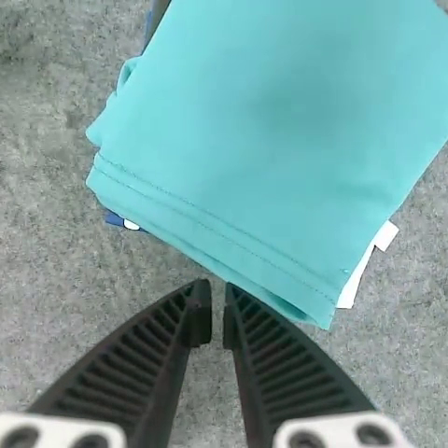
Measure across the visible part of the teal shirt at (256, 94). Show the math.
Actual span ≈ 14.0 cm
Endpoints: (157, 29), (407, 195)
Span in the image = √((407 - 157)² + (195 - 29)²) = 300 px
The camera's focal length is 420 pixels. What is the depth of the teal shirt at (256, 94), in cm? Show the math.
Depth = focal length × actual span / span in the image = 420 × 14.0 / 300 = 19.6 cm
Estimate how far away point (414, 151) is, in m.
0.20
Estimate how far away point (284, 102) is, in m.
0.19
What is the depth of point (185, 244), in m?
0.21
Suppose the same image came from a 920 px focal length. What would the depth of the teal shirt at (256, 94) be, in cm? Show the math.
Depth = focal length × actual span / span in the image = 920 × 14.0 / 300 = 42.9 cm
